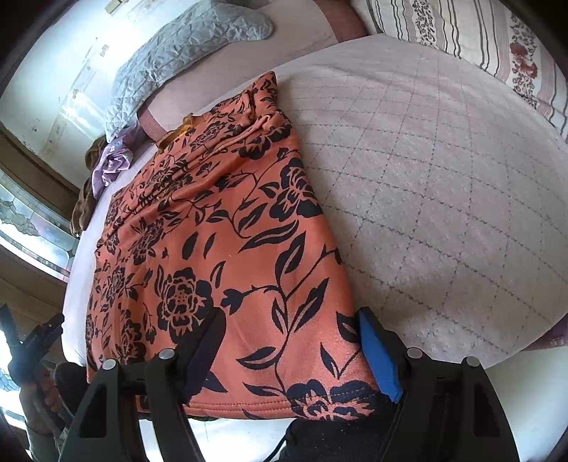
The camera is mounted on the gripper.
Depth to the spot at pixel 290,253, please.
14.5 centimeters
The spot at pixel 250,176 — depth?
20.9 centimeters
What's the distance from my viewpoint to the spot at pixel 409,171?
14.0 centimeters
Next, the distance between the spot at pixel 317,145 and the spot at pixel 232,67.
54.5 centimeters
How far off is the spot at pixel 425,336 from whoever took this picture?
9.3 centimeters
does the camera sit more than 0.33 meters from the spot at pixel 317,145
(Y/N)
N
